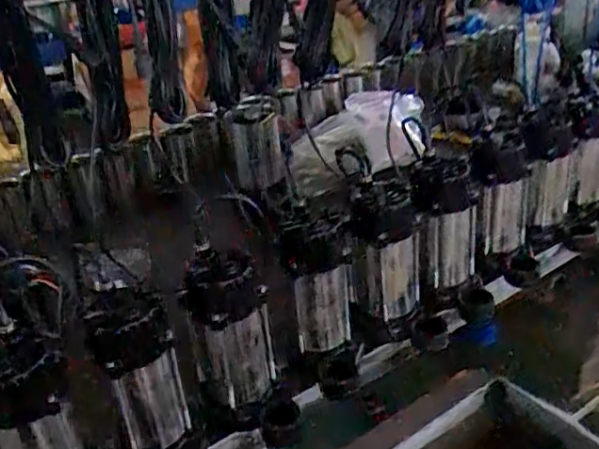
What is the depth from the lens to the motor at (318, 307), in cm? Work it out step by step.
Edge pixels: (308, 214), (329, 399)
Physical span across the line of sight ≈ 26.5 cm
Span in pixels = √((329 - 308)² + (399 - 214)²) = 186 px
Focal length ≈ 590 px
Depth = focal length · physical span / span in pixels = 590 · 26.5 / 186 = 84.1 cm
